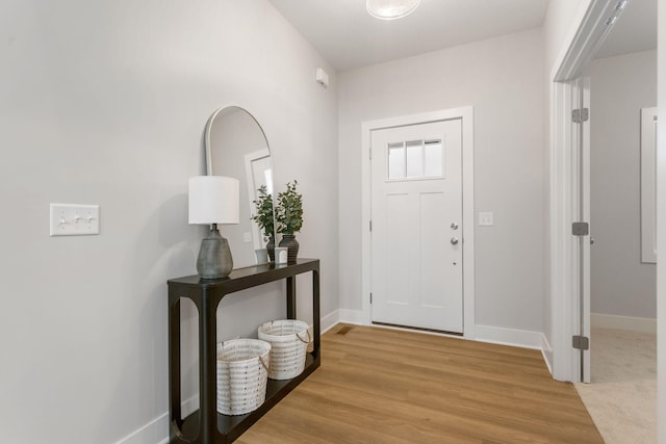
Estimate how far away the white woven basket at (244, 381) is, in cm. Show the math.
Edges: (243, 338), (243, 415)
Real size ≈ 40.1 cm
Size in the image = 415 - 338 = 77 px
Focal length ≈ 330 px
Distance = focal length · real size / size in the image = 330 · 40.1 / 77 = 171.9 cm
